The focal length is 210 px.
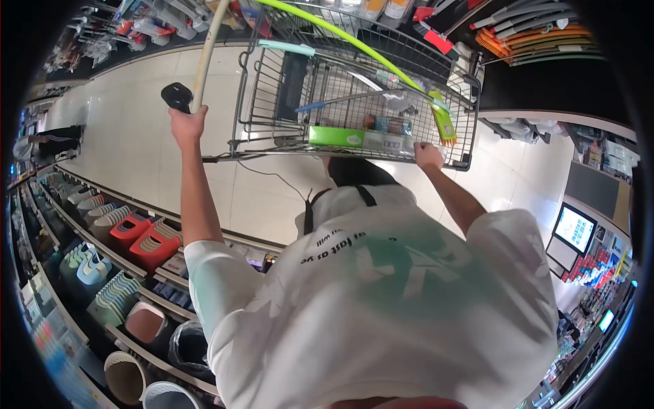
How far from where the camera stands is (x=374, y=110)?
0.837 m

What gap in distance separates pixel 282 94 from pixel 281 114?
0.067m

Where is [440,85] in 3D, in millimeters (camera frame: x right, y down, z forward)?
(496, -556, 680)

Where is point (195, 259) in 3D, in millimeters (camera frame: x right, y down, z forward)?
(-207, 72, 279)

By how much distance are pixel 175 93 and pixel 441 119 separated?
89.3cm

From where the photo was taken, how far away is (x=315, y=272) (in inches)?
12.29

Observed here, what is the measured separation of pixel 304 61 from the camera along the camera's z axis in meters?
0.607

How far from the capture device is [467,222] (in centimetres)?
36.0

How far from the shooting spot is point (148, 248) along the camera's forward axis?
1060 millimetres

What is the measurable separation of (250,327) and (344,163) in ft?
2.185

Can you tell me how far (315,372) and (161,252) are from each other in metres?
1.461

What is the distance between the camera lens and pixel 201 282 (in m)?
0.261

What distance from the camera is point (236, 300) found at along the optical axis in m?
0.267

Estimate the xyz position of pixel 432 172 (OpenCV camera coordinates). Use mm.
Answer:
(292, -114, 518)

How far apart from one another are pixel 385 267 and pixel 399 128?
0.743 meters

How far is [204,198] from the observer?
34.9 centimetres

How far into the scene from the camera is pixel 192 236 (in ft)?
0.984
